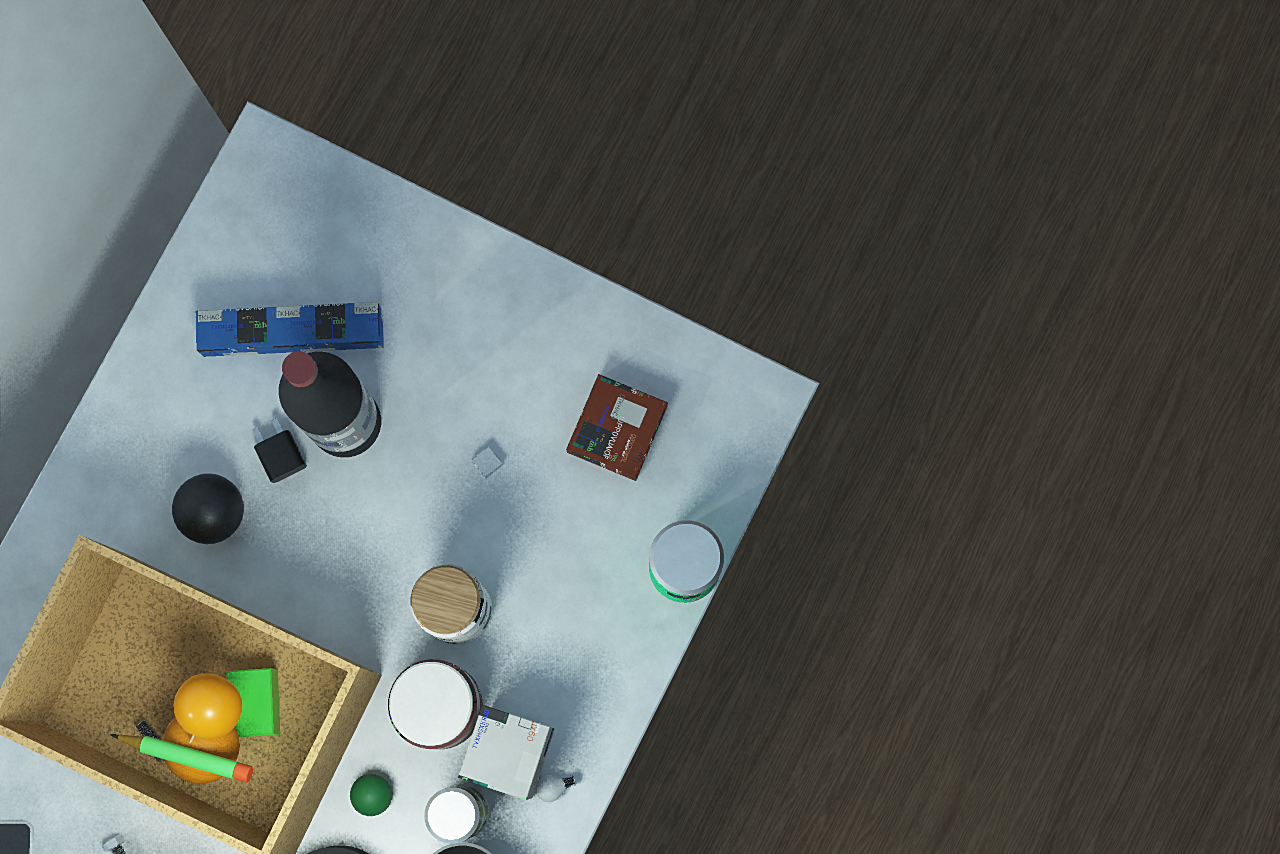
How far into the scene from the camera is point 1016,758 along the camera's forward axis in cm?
269.7

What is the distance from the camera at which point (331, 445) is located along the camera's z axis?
2.07 meters

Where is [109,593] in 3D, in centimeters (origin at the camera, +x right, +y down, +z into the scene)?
(-54.8, 17.2, 212.3)

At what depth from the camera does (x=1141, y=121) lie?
2837mm

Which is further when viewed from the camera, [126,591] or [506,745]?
[126,591]

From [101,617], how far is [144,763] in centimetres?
15.7

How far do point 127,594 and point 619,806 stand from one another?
0.82 metres

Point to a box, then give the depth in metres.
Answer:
[506,753], 1.985 metres

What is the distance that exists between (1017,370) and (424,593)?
3.602ft

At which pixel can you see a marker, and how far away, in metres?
[189, 757], 1.975 metres

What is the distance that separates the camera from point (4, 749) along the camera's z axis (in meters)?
2.10

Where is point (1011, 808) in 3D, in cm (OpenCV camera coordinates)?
(48.6, 49.9, 268.7)

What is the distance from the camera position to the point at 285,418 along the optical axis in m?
2.16

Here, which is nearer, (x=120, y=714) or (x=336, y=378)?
(x=336, y=378)

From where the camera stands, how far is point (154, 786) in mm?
2025

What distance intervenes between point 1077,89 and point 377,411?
1.22 metres

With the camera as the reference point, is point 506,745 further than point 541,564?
No

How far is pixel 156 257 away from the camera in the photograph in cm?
245.8

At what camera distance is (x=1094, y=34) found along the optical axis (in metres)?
2.86
